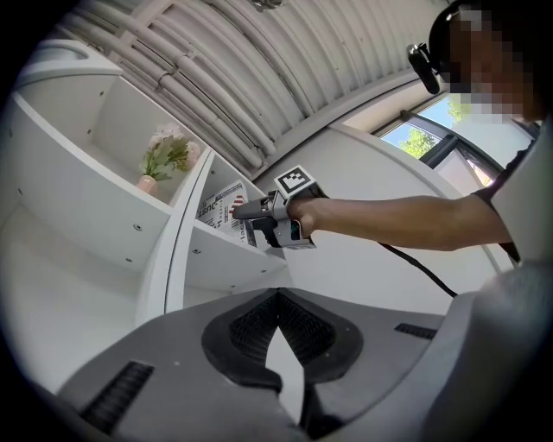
> Let me know the depth of the book at pixel [218, 216].
[a] 34.3 cm
[b] 48.2 cm
[c] 67.6 cm
a
> Can you tell if the surface at [303, 311] is closer to the camera than the surface at [158, 236]?
[a] No
[b] Yes
b
> How far is the surface at [238, 258] from the book at pixel [218, 216]?
[a] 50.6 cm
[b] 15.0 cm
[c] 27.6 cm
b
> Next: the surface at [238, 258] or the surface at [175, 283], which is closer to the camera?
[a] the surface at [175, 283]
[b] the surface at [238, 258]
a
> By what amount is the surface at [295, 148] deeper than the surface at [346, 290]?
[a] 79.4 cm
[b] 38.3 cm
a
> How far off is the surface at [322, 264] from whoever took this picture?
[a] 44.4 cm
[b] 87.9 cm
[c] 62.5 cm
c
> Estimate the distance that separates the surface at [158, 236] and the surface at [295, 148].
[a] 85.2 cm
[b] 247.9 cm
[c] 49.9 cm
[d] 145.3 cm
d
